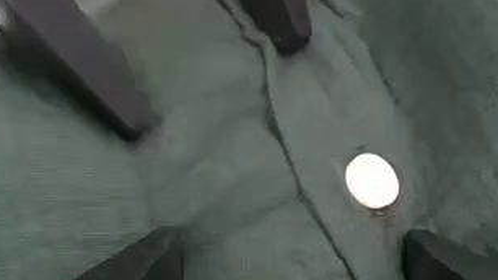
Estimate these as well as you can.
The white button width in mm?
13
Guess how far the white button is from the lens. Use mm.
115
